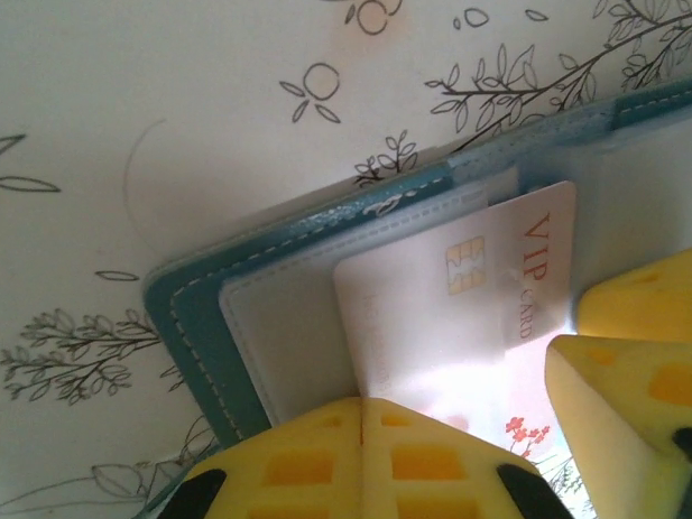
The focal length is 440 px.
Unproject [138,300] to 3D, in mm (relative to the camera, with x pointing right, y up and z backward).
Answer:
(-33, -7, -70)

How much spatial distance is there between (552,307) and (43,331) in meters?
0.100

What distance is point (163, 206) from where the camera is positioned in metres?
0.066

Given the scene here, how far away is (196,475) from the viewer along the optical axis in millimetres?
63

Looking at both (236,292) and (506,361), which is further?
(506,361)

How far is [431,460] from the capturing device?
0.071 m

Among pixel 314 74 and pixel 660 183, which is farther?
pixel 660 183

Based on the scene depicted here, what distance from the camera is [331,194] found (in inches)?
3.04

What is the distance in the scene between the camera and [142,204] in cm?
6.5

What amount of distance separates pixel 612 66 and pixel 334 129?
0.218 feet

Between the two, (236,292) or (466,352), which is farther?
(466,352)

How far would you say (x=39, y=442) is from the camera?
0.073 meters

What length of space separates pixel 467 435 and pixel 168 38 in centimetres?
7.5

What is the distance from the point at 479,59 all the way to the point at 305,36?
0.110 ft

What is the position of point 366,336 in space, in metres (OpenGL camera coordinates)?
(0.004, -0.015, -0.085)

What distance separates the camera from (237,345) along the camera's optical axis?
7.6 centimetres

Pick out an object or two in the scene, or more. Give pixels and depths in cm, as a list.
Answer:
- pocket (287, 337): 7.9 cm
- pale pinkish-white credit card (462, 314): 9.1 cm

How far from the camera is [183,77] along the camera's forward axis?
6.1cm
